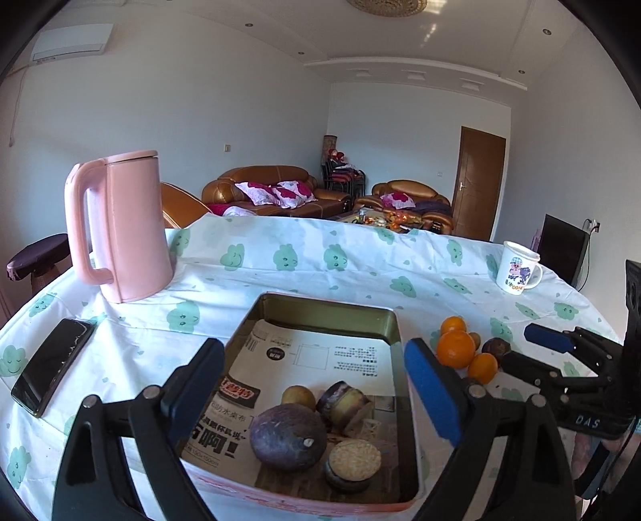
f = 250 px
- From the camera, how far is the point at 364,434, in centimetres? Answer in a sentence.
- From the lens, the point at 364,434 is about 16.5 centimetres away.
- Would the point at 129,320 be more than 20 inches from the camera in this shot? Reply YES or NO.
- NO.
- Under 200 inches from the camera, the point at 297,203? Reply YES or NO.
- YES.
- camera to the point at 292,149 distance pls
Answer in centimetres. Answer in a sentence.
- The range from the camera to the point at 292,149 is 367.2 centimetres.
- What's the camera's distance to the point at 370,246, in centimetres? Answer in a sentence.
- The point at 370,246 appears at a camera distance of 47.8 centimetres.
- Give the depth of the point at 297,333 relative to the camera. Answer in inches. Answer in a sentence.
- The camera is separated from the point at 297,333 by 10.9 inches.
